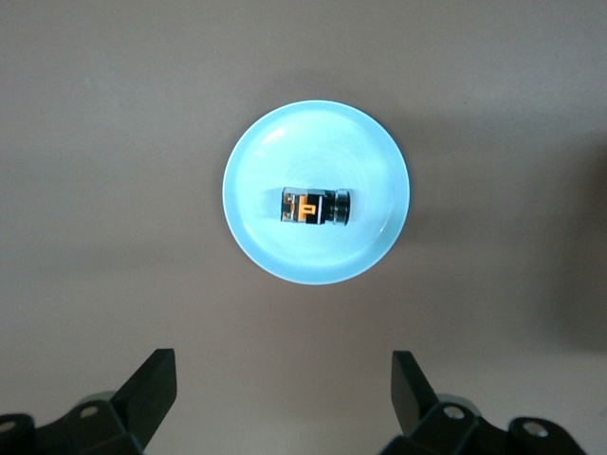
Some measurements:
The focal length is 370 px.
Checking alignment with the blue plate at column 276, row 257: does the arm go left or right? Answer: left
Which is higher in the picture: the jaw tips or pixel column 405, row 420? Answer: the jaw tips
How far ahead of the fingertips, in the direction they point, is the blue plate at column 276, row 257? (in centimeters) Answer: 23.3 centimeters
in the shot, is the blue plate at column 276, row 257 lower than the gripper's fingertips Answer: no
